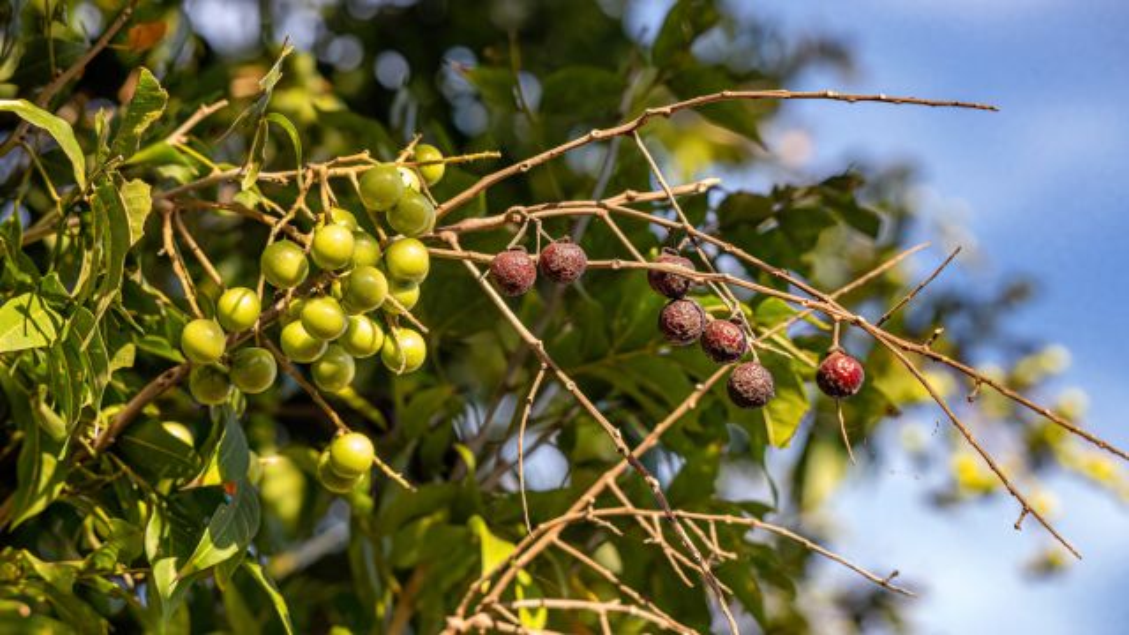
the twig located at x=918, y=288 actual length (inches) = 2
